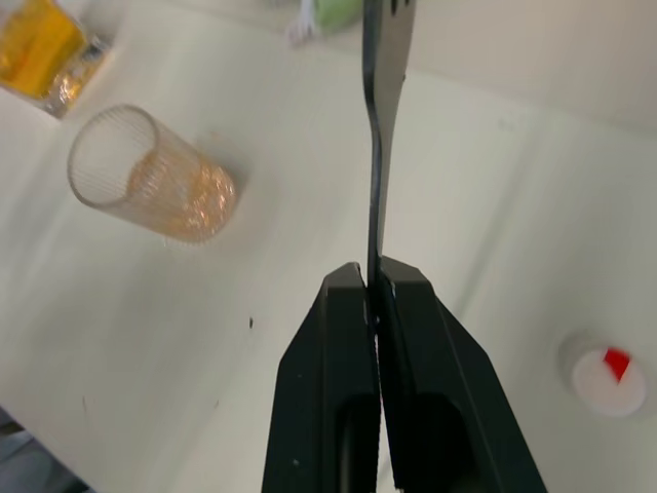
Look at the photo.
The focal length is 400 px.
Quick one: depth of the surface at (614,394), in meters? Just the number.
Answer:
0.226
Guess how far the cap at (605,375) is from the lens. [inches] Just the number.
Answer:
9.0
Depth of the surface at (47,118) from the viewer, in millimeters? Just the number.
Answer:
399
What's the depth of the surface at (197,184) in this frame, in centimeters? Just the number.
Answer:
28.0
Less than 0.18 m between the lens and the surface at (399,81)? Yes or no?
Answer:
yes
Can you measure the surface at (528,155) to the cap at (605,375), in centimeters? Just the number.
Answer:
14.7
